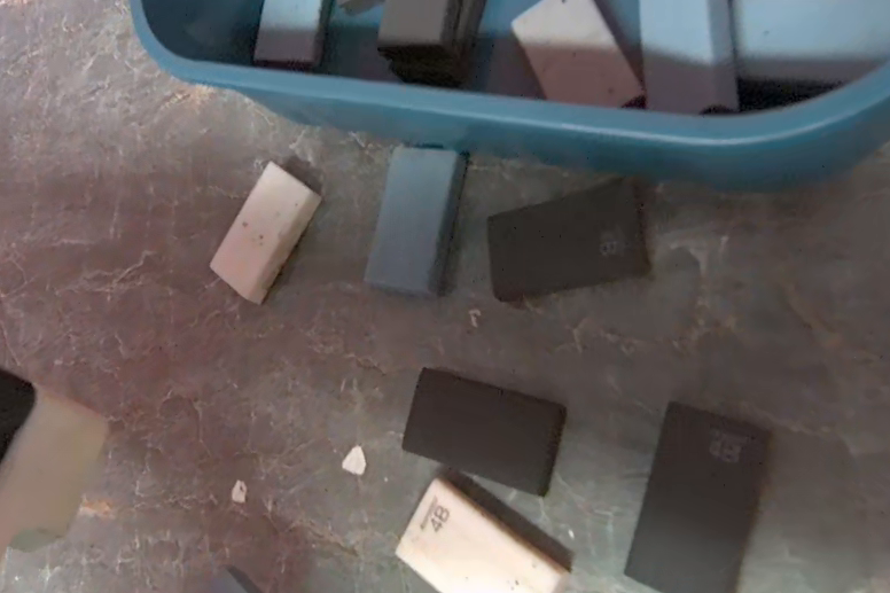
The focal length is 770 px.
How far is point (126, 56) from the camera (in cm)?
36.5
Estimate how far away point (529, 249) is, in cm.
23.1
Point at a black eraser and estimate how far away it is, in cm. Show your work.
Pixel: (489, 431)
Edge pixels: (410, 409), (557, 452)
Apparent span = √((557 − 410)² + (452 − 409)²) = 153 px
Actual span ≈ 4.5 cm
Distance from the camera = focal length × actual span / apparent span = 770 × 4.5 / 153 = 22.6 cm
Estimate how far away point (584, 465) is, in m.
0.218
